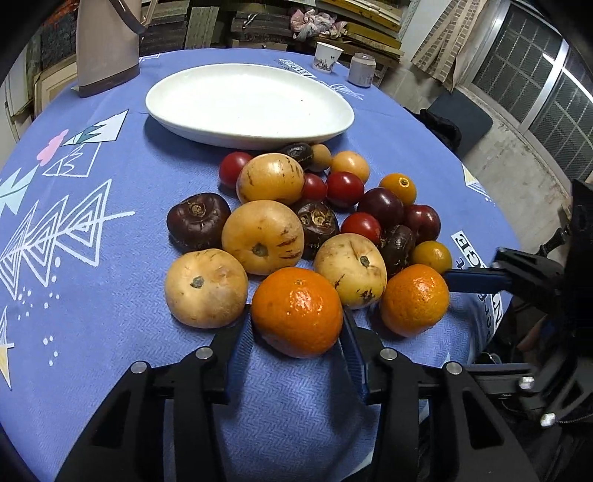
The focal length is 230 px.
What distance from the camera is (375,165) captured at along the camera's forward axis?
0.246 m

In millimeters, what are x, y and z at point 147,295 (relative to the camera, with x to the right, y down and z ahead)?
(-89, 25, 113)

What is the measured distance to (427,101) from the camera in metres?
1.178

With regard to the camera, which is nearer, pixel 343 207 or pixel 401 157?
pixel 343 207

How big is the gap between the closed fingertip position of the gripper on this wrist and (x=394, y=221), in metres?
0.102

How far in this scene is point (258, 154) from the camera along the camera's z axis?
7.47 inches

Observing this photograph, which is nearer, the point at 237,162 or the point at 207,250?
the point at 207,250

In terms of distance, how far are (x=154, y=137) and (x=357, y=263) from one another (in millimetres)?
233

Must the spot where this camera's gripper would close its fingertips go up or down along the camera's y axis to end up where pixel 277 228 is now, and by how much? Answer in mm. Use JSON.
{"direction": "up", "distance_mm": 47}

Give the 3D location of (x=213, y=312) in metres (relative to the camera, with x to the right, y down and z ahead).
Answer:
(-0.038, 0.027, 0.097)

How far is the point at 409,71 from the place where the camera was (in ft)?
3.804

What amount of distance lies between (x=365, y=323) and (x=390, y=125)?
36.9 cm

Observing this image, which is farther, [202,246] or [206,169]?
[206,169]

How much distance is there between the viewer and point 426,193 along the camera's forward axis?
0.248 metres

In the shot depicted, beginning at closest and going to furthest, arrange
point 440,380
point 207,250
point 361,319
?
point 440,380, point 207,250, point 361,319

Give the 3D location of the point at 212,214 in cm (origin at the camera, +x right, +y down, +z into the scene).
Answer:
(-5.1, -2.3, 13.0)

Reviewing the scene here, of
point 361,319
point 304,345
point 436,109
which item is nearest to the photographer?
point 304,345

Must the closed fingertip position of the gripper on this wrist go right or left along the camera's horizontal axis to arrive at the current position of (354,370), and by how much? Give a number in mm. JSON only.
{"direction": "right", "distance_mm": 23}

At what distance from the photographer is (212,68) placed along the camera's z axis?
0.818ft

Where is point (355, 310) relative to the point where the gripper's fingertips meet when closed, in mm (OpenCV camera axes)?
(38, 3, 10)

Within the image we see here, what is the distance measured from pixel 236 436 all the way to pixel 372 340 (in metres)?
0.086

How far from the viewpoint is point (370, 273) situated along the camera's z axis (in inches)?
4.67

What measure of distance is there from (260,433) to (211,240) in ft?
0.367

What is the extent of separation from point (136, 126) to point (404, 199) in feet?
0.998

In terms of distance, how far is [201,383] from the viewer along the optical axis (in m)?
0.059

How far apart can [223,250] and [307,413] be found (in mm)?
102

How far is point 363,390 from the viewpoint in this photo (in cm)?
6.4
